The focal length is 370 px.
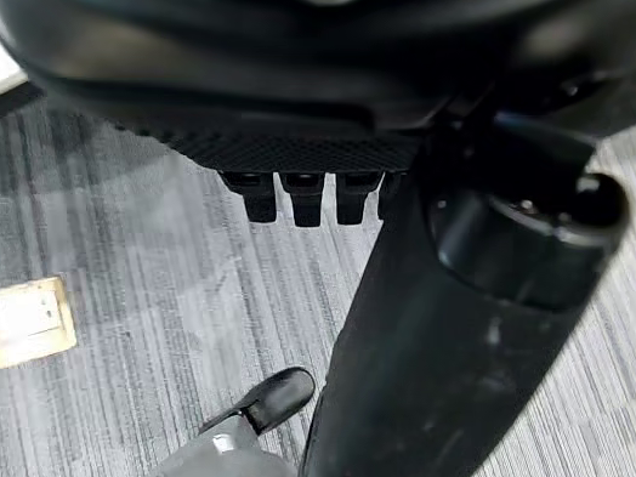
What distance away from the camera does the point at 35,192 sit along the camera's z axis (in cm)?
63.3

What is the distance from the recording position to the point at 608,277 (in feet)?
2.260

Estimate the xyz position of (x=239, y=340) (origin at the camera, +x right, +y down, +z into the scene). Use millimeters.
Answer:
(-128, 168, 601)

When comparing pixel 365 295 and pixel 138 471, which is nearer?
pixel 365 295

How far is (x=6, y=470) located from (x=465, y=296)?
2.510 ft

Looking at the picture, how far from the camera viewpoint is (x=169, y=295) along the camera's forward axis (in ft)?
1.999

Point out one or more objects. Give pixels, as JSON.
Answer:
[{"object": "small square tan floor plate", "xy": [27, 321]}]

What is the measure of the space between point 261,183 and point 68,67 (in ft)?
0.269

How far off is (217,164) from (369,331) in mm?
52

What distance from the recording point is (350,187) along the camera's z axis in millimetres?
134

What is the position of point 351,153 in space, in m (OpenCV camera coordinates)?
(0.007, -0.017, 0.074)

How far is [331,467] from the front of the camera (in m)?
0.076

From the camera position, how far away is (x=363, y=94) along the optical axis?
0.171 feet

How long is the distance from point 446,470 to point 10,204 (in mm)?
768

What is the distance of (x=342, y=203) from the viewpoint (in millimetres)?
157

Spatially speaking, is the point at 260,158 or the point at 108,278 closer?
the point at 260,158

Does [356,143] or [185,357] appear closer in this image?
[356,143]

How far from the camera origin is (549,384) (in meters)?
0.629
